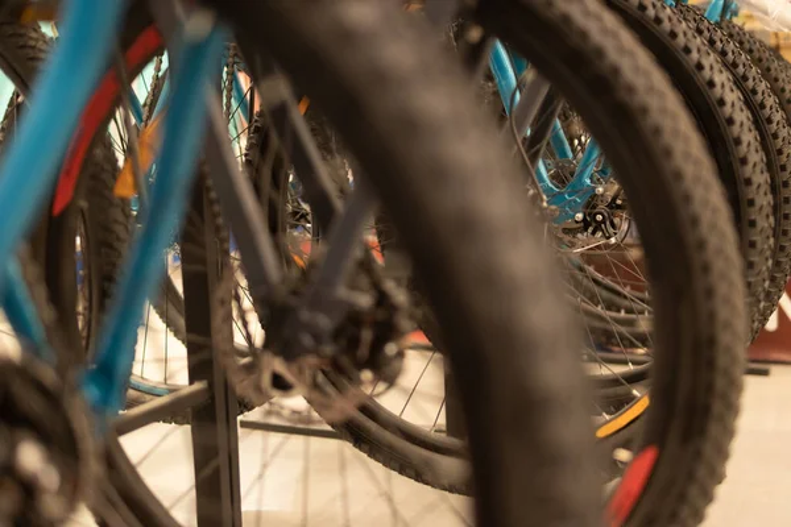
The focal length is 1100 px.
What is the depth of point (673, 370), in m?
0.92
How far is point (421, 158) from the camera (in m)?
0.67
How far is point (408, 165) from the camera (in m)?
0.67
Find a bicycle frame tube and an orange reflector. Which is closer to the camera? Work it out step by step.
Bicycle frame tube: pixel (157, 220), depth ≈ 89.8 cm
Orange reflector: pixel (144, 158), depth ≈ 120.5 cm
Compare the depths: 89.8 < 120.5
Closer to the camera: bicycle frame tube
